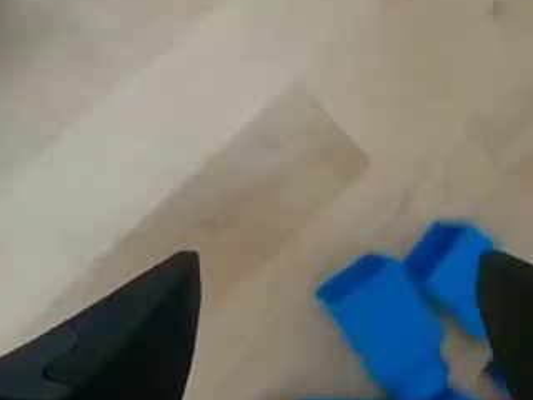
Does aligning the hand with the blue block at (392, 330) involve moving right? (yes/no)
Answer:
yes
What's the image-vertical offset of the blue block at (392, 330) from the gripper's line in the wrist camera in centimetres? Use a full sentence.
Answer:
To line the gripper up with the blue block at (392, 330) in its own frame, it must move 6.9 cm down.
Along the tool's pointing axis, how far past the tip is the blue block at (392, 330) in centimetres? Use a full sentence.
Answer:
To be level with the blue block at (392, 330), the gripper must still advance 8.2 cm.
